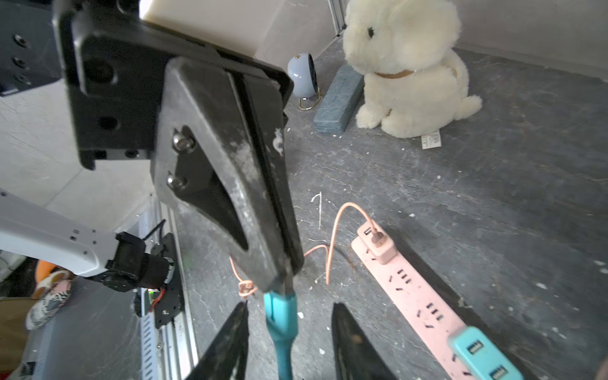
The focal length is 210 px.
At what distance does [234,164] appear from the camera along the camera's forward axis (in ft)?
0.241

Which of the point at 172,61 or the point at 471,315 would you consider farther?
the point at 471,315

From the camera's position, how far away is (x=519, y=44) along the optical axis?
35.3 cm

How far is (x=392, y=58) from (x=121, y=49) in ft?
0.914

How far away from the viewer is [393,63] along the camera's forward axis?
262mm

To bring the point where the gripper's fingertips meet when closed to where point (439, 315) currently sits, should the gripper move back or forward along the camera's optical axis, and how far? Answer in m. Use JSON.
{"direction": "forward", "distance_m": 0.134}

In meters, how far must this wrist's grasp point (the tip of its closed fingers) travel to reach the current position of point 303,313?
0.257

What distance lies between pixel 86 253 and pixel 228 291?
8.94 inches

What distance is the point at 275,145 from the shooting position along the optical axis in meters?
0.090

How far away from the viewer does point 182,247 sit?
1.677 feet

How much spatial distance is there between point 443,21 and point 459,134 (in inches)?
7.25

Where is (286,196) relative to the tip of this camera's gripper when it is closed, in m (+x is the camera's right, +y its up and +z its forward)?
(-0.003, 0.048, -0.010)

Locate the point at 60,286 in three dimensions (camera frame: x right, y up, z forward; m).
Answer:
(-0.688, -0.265, 0.629)

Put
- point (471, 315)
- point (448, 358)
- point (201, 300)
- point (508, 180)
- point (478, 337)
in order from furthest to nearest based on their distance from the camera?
point (201, 300)
point (508, 180)
point (471, 315)
point (448, 358)
point (478, 337)

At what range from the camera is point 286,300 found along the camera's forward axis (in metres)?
0.075

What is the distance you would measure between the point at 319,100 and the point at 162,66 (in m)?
0.487

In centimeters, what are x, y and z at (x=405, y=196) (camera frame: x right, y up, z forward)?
(17.4, -0.8, 32.7)

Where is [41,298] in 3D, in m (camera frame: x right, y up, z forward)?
(-0.725, -0.290, 0.612)

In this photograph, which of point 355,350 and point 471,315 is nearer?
point 355,350

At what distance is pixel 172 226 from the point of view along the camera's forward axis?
554 mm

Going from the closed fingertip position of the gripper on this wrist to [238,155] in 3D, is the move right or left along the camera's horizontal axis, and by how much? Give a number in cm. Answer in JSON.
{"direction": "left", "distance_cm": 2.0}

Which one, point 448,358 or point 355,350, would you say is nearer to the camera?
point 355,350

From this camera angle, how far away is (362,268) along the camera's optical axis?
0.310 m

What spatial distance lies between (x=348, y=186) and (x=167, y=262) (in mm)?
419

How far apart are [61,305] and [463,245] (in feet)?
3.313

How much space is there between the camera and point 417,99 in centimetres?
29.8

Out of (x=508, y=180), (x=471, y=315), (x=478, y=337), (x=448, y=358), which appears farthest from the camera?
(x=508, y=180)
